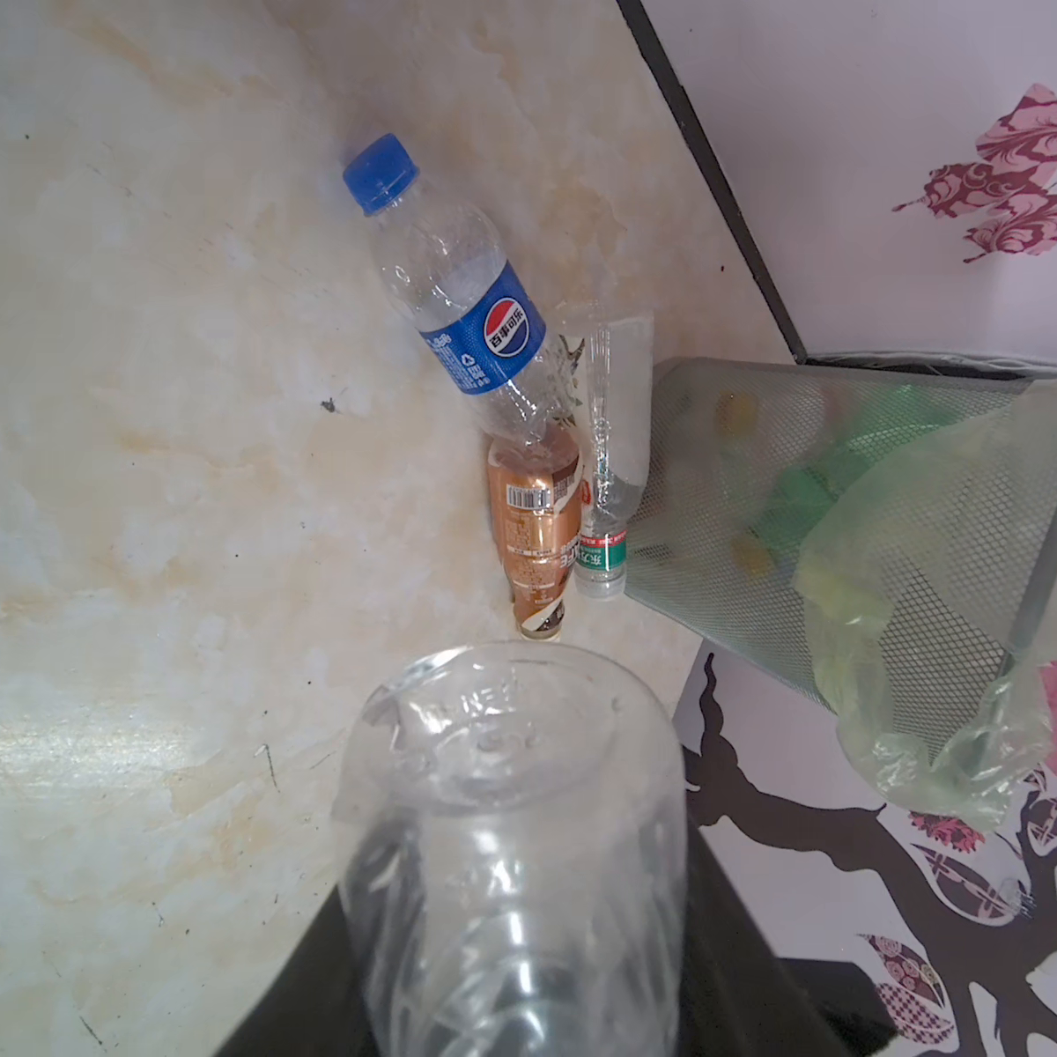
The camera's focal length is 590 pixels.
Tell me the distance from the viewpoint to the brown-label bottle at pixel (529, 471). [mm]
343
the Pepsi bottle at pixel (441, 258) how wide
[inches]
2.2
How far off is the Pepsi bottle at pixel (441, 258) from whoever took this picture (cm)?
28.3
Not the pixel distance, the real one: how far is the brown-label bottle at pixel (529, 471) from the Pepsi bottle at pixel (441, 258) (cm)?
11.8
